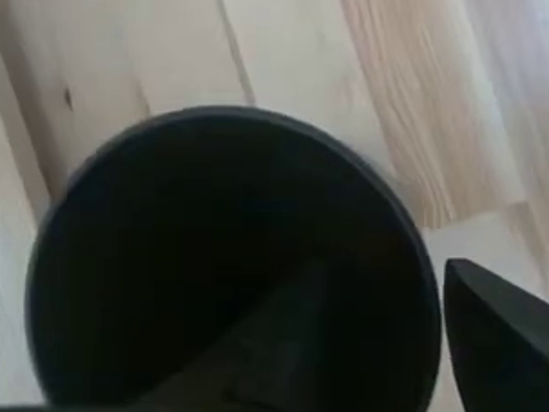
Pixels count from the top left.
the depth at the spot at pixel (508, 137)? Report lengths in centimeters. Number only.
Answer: 21.0
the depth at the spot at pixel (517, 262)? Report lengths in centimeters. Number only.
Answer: 21.4
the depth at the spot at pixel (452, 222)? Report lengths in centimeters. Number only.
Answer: 21.9
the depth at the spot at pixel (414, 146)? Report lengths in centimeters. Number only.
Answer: 22.0
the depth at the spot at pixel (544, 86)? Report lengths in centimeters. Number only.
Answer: 20.5
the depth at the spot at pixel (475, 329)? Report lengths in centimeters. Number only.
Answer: 8.5
